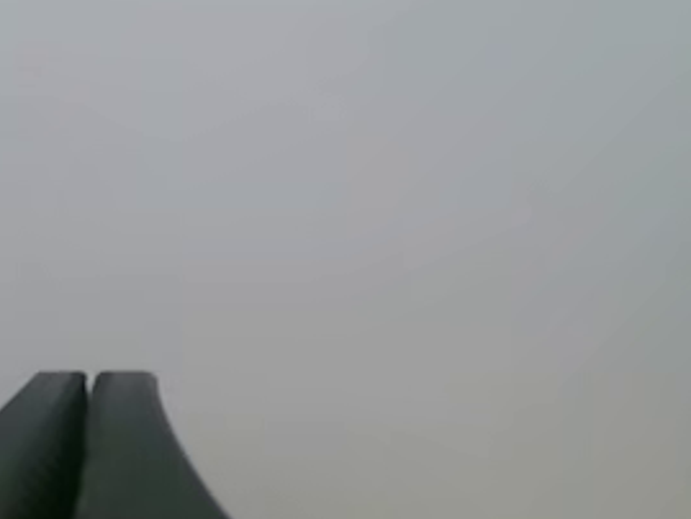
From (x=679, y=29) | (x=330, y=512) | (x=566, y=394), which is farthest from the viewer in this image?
(x=330, y=512)

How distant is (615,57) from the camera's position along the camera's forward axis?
1.304 feet

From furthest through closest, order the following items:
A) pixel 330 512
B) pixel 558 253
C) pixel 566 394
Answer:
1. pixel 330 512
2. pixel 566 394
3. pixel 558 253

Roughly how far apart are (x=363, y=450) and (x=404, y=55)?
0.726 feet

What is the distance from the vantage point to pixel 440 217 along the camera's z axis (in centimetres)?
44.2

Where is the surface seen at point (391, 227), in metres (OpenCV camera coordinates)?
(0.019, -0.015, 0.445)

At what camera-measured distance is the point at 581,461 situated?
0.528m

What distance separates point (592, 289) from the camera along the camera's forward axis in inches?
18.23

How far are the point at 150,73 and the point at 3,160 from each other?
0.084 m

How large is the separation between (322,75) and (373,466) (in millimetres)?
224

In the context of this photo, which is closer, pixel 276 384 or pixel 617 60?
pixel 617 60

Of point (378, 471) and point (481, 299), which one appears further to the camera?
point (378, 471)

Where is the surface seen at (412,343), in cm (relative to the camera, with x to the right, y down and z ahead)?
(3.0, 3.8, 48.4)

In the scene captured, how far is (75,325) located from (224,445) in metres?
0.104

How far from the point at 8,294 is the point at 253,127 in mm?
156

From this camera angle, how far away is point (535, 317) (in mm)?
474

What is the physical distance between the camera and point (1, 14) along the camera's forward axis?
0.388 m

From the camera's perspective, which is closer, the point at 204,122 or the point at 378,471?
the point at 204,122

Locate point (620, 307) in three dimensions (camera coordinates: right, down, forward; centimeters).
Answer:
(12.0, 2.0, 46.9)

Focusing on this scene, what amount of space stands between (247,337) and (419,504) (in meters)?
0.141

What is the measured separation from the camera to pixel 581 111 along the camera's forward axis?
411 millimetres

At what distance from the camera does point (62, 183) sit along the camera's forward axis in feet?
1.428

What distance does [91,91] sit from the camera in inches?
16.08
